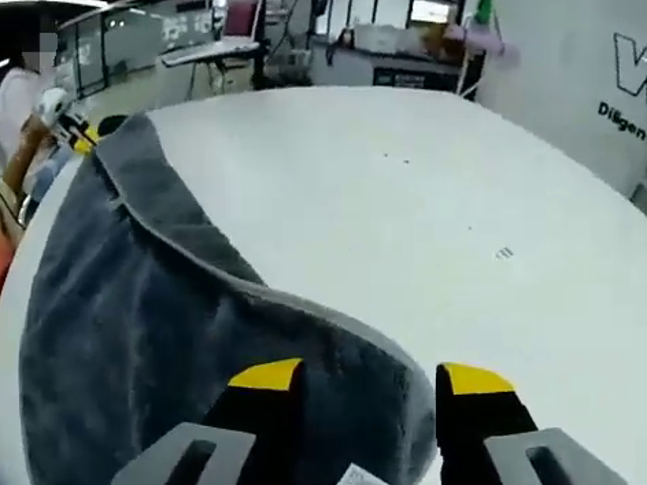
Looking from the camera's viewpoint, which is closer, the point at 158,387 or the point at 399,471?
the point at 399,471

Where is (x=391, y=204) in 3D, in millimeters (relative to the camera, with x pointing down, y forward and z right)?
(-45, 335, 80)

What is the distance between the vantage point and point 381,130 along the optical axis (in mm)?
549

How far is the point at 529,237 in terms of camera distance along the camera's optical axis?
299 mm

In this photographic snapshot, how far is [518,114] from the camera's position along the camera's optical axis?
192.2 cm

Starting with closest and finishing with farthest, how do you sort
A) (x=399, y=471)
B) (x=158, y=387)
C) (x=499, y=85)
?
(x=399, y=471) → (x=158, y=387) → (x=499, y=85)

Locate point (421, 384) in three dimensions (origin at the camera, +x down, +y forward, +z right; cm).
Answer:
(9.4, 16.6, 6.1)

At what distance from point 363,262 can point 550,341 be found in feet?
0.62

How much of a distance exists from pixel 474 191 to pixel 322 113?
1.333 feet

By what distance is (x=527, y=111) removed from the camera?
6.070 feet

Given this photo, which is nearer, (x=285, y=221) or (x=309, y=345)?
(x=309, y=345)

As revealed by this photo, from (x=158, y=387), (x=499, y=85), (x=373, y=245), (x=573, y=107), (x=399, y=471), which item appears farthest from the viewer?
(x=499, y=85)

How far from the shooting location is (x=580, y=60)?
1227 millimetres

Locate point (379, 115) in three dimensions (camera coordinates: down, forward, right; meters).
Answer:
(-0.303, 0.639, 0.126)

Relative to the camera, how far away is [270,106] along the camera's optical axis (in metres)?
0.67

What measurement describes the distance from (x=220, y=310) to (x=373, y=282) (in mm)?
127

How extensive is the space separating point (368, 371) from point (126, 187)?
377 millimetres

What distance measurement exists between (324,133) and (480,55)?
209.3cm

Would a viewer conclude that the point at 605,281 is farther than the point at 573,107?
No

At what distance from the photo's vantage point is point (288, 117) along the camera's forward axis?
589 mm

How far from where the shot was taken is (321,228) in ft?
0.98

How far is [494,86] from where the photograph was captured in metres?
1.99

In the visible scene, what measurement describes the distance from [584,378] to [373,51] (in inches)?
95.98
